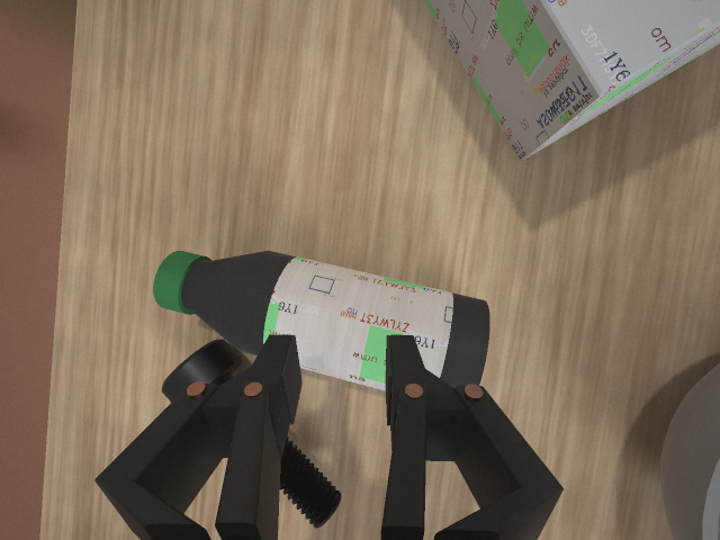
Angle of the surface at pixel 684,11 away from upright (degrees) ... 90 deg
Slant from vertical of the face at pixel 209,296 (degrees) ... 67 deg
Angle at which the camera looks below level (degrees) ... 81 deg
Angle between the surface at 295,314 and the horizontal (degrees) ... 9 deg
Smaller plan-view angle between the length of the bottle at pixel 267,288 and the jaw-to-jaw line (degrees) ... 13 deg
